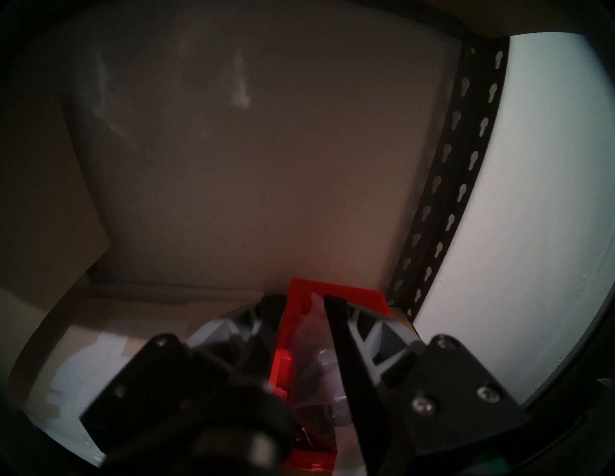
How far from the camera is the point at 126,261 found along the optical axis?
0.303 m

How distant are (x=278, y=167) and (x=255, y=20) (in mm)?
149

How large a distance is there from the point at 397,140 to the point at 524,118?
7.70 inches

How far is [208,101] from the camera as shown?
225 millimetres

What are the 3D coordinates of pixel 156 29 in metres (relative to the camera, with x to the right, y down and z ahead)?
(-0.150, -0.210, 0.183)

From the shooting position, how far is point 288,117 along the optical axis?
24.0 centimetres

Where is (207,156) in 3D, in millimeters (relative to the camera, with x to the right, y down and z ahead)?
(-109, -90, 251)

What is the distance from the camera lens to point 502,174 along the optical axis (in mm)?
287

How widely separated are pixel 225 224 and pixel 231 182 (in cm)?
5.5

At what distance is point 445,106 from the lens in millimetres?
240

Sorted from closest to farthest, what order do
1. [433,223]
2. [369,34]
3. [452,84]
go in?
[369,34] → [452,84] → [433,223]

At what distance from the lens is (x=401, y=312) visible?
0.339m

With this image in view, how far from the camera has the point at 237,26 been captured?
19.3 cm

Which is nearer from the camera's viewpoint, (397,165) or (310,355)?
(310,355)

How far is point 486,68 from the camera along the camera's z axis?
19.8cm

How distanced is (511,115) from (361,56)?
0.216 metres

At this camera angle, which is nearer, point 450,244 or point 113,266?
point 450,244

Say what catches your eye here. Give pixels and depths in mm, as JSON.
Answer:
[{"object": "small red ribbed plastic bin", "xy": [292, 331], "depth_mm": 198}]
